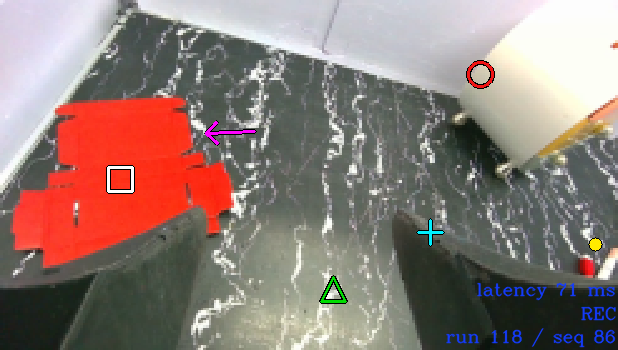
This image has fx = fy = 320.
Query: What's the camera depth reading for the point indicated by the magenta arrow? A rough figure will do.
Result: 46 cm.
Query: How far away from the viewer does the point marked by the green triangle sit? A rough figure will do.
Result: 39 cm.
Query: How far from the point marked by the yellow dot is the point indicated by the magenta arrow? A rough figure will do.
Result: 68 cm.
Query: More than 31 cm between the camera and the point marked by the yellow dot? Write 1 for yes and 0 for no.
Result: 1
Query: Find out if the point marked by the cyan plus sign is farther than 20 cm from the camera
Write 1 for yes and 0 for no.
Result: 0
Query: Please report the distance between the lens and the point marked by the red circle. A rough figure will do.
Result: 51 cm.
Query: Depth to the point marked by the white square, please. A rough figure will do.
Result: 39 cm.
